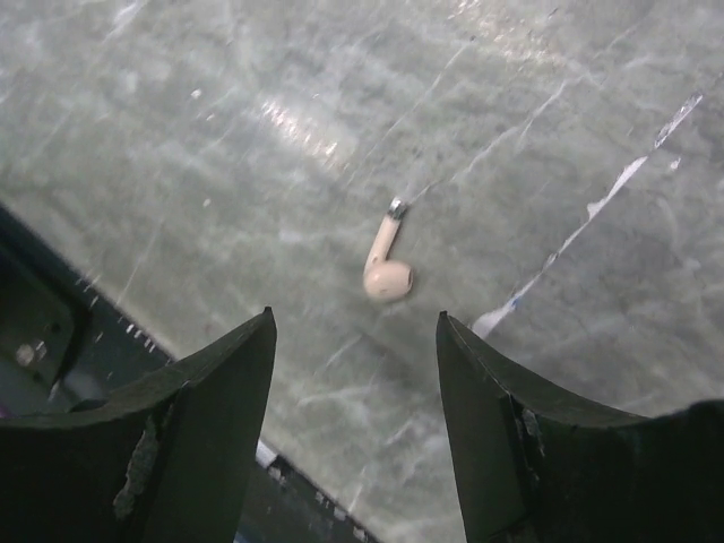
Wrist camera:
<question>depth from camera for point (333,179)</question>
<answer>about 6.7 inches</answer>
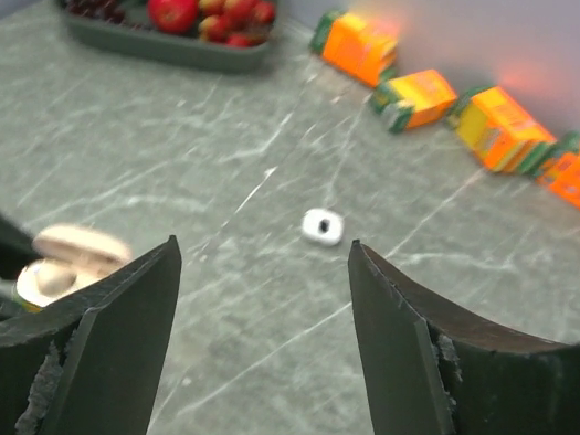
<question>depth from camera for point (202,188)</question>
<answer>about 22.9 inches</answer>
